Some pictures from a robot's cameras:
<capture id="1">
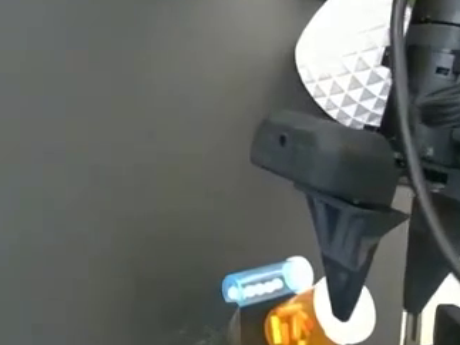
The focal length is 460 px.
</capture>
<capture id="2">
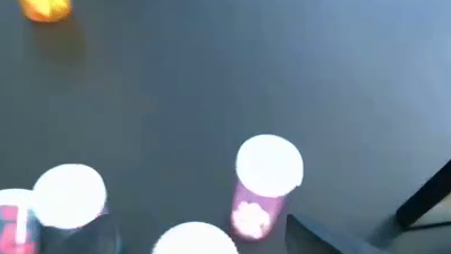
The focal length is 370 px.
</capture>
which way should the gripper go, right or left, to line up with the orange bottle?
left
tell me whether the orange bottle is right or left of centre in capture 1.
right
